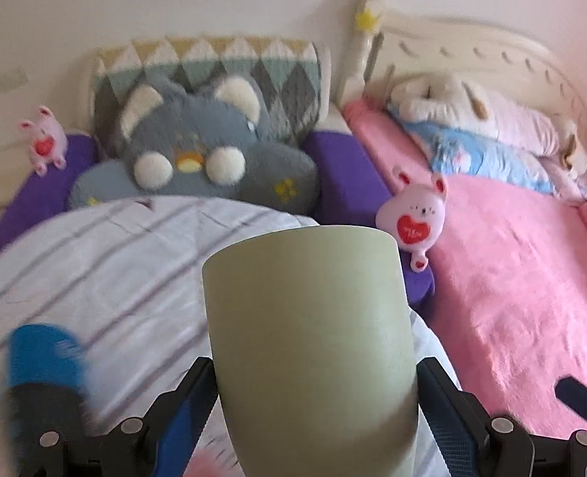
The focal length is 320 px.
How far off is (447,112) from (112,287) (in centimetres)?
94.9

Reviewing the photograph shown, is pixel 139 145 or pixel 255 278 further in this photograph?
pixel 139 145

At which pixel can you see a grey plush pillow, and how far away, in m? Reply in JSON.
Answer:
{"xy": [203, 161], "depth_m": 0.713}

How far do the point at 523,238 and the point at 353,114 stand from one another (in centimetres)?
63.8

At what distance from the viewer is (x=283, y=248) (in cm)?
9.2

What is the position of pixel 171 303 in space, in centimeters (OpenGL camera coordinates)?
(-10.2, -5.1, -24.2)

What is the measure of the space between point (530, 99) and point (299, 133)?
1.060 metres

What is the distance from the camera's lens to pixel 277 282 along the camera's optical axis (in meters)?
0.089

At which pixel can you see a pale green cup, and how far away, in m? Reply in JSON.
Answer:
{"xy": [312, 366], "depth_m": 0.082}

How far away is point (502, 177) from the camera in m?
0.849

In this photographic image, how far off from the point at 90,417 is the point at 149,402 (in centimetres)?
5.0

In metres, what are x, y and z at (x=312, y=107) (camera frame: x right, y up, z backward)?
(0.048, 0.372, -0.842)

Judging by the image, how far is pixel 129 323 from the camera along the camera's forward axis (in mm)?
223

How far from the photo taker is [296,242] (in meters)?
0.092

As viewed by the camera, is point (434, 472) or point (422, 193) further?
point (422, 193)

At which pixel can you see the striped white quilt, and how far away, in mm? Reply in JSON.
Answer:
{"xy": [127, 275], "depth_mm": 255}

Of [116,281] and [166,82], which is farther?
[166,82]

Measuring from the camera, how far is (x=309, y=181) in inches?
28.15

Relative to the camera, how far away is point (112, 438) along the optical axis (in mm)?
63

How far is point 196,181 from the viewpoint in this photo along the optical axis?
2.349 feet
